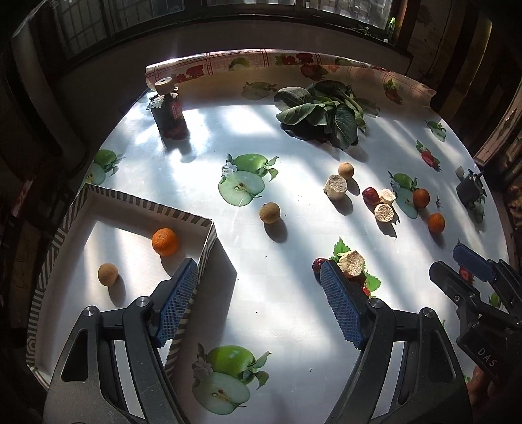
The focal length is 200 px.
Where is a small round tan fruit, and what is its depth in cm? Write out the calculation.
Location: (270, 212)
Edge pixels: (259, 213), (280, 213)
Size in the image = 280 - 259 = 21 px
True size: about 2.4 cm
Depth = focal length * true size / size in the image = 200 * 2.4 / 21 = 22.9 cm
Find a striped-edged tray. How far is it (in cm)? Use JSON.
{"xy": [89, 192], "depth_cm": 23.4}
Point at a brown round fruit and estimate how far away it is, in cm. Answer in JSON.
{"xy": [421, 196], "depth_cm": 23.9}
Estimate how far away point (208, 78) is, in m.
0.369
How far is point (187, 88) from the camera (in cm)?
37.8
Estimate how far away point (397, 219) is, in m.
0.245
